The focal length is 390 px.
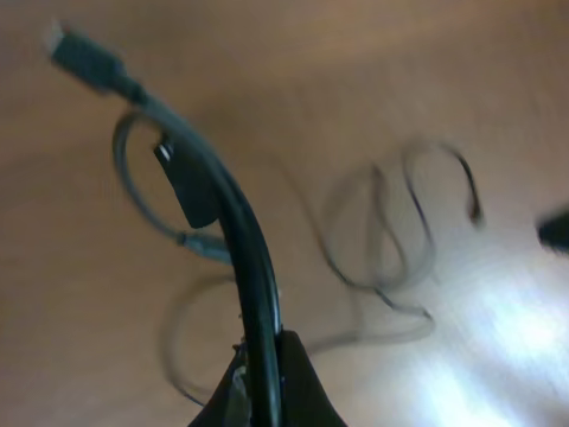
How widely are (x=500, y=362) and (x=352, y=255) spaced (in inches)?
8.66

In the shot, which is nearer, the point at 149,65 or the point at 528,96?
the point at 149,65

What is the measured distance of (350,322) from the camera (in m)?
0.387

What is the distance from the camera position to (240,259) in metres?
0.087

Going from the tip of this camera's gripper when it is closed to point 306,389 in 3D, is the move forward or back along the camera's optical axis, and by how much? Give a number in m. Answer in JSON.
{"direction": "back", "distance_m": 0.030}

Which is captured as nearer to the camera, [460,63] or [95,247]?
[95,247]

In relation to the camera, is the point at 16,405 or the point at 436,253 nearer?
the point at 16,405

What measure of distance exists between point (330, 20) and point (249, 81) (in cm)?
10.6

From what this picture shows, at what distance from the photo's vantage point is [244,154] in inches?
14.25

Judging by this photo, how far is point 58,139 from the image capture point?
0.323m

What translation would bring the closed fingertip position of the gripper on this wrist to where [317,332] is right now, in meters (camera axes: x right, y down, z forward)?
(0.034, 0.083, 0.283)

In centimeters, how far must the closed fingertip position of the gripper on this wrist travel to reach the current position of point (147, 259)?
27.2

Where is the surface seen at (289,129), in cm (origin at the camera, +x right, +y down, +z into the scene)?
(0.5, -8.1, 37.3)

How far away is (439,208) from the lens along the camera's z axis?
41.4 cm

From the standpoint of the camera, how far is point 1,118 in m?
0.312

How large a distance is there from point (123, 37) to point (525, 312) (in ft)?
1.670

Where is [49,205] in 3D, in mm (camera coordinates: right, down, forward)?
(-199, -6, 321)

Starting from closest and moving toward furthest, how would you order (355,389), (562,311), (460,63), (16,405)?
(16,405), (355,389), (460,63), (562,311)

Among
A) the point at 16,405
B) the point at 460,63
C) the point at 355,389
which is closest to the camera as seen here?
the point at 16,405

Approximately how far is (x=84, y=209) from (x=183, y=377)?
173 mm

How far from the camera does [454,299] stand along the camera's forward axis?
418 millimetres

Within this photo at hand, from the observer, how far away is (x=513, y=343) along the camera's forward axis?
1.436ft

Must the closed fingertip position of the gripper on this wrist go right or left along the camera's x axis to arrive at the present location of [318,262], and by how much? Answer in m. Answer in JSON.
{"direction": "right", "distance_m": 0.035}

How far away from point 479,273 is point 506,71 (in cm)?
23.1

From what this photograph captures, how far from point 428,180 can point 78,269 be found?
350mm

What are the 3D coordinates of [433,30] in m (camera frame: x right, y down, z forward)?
(0.160, -0.197, 0.414)

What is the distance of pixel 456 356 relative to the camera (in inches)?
16.47
